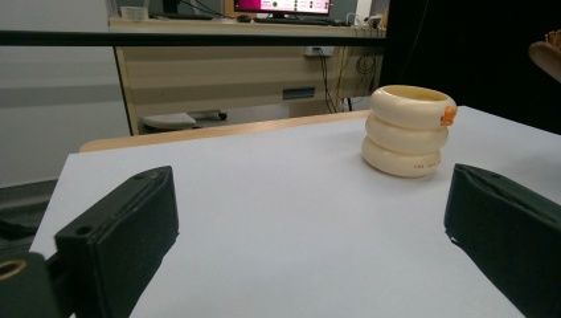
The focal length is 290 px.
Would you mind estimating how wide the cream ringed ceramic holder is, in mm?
99
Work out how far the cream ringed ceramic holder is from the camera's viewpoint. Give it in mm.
339
